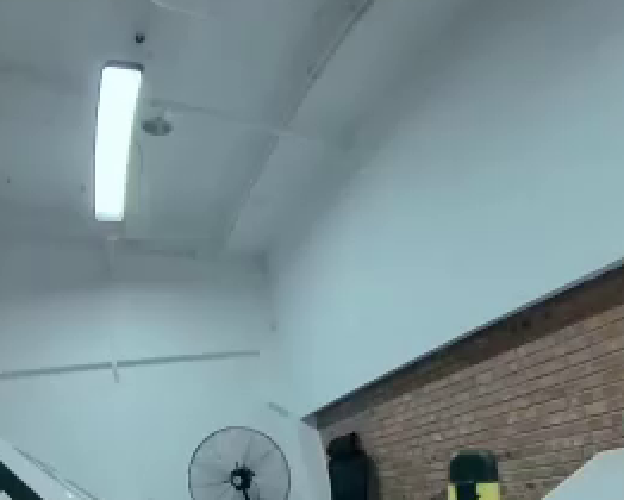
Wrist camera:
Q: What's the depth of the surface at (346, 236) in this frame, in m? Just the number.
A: 2.65
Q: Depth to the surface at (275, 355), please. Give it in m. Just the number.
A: 3.54
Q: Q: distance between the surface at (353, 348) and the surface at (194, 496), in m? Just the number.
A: 1.76
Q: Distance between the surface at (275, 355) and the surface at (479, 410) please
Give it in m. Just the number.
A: 2.31
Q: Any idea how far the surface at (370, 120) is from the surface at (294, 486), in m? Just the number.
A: 2.99
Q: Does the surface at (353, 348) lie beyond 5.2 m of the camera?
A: no
